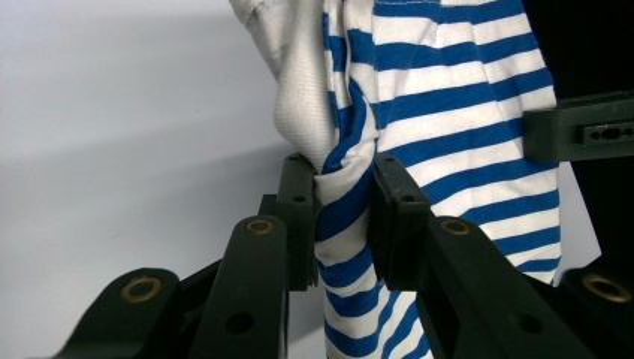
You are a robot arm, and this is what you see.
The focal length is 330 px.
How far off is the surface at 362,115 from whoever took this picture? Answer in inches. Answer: Relative to the camera, the surface at 362,115 sits at a depth of 3.4 inches.
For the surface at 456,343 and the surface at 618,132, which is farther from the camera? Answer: Comparing how far the surface at 456,343 and the surface at 618,132 are from the camera, the farther is the surface at 618,132.
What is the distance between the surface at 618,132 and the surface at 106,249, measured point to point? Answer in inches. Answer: Going straight from the surface at 618,132 to the surface at 106,249 covers 10.1 inches.
